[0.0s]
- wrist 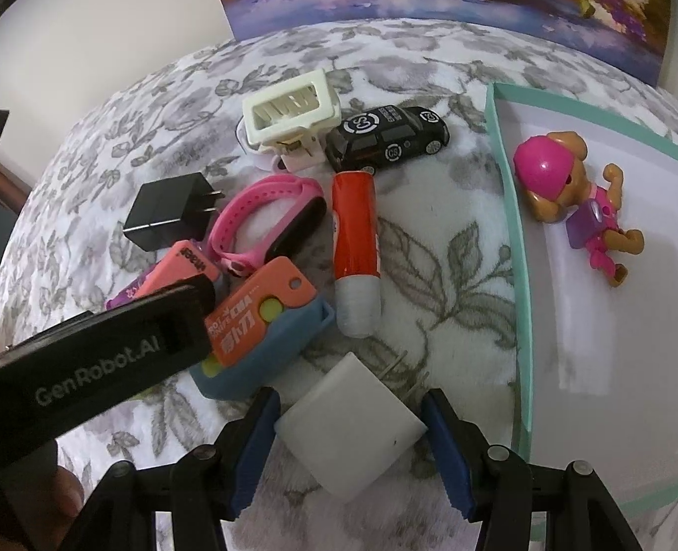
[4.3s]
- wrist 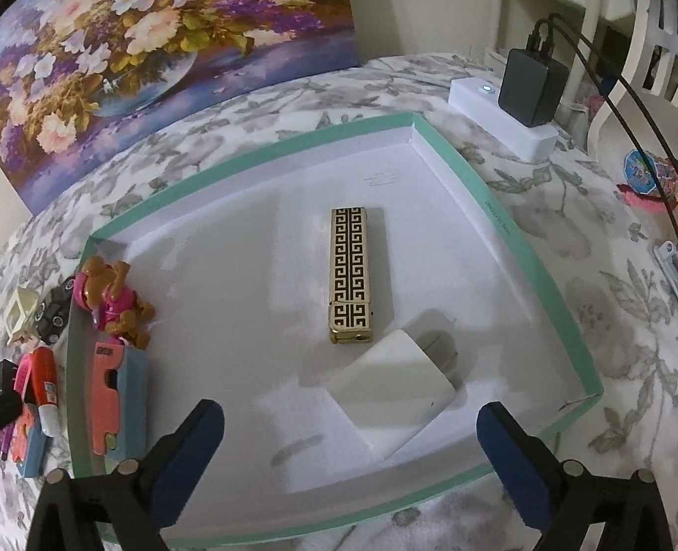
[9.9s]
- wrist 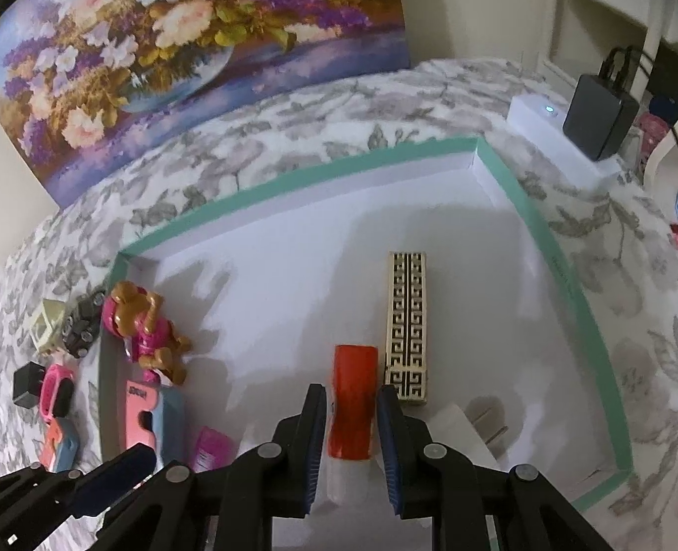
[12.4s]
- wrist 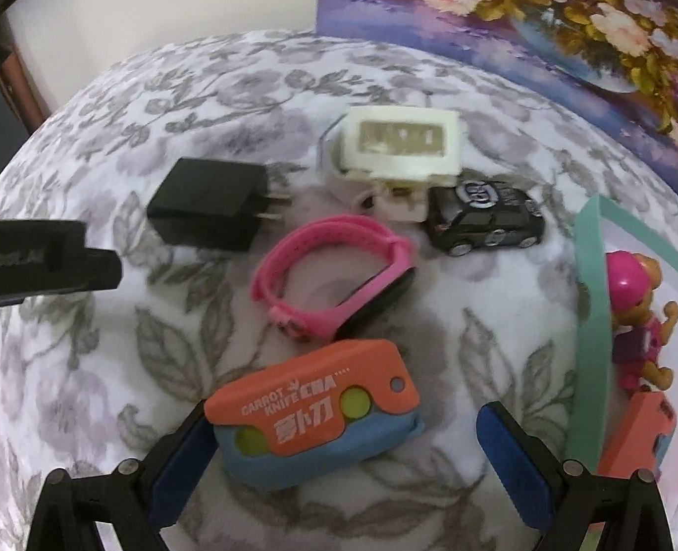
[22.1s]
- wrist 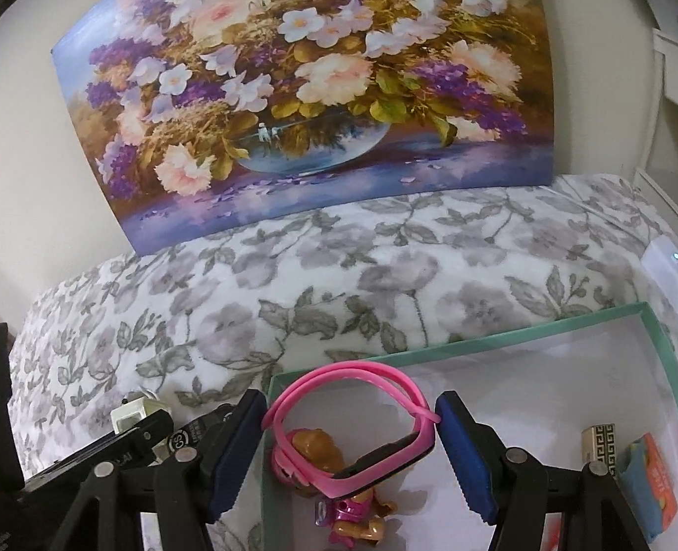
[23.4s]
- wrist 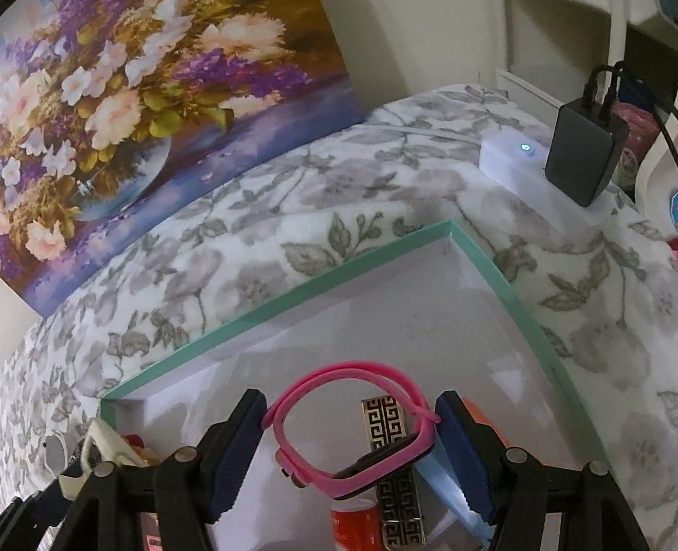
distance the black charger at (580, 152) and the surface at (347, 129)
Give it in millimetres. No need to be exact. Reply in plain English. The distance of the black charger at (580, 152) from the surface at (347, 129) is about 245 mm.
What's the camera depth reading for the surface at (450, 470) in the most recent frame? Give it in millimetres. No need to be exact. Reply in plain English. Looking through the camera, the surface at (450, 470) in the most recent frame is about 109 mm away.
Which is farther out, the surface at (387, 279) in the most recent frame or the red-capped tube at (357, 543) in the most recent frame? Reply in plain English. Comparing the red-capped tube at (357, 543) in the most recent frame and the surface at (387, 279) in the most recent frame, the more distant object is the surface at (387, 279) in the most recent frame.
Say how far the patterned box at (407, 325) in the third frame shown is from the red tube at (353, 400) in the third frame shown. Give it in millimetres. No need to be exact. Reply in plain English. The direct distance between the patterned box at (407, 325) in the third frame shown and the red tube at (353, 400) in the third frame shown works out to 46 mm.
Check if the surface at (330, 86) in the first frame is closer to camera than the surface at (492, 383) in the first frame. no
